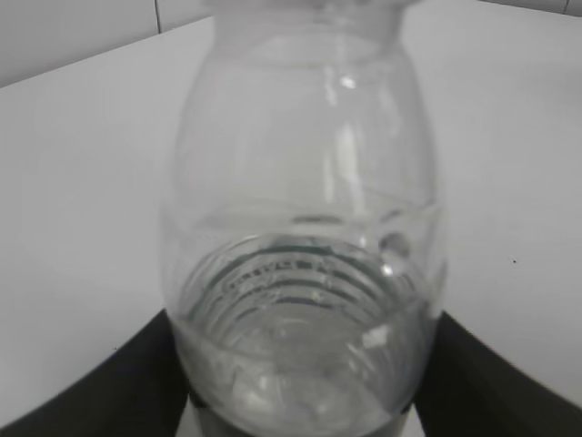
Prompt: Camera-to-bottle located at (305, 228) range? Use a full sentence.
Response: Measured from the camera, the bottle located at (305, 228) is 24.9 centimetres away.

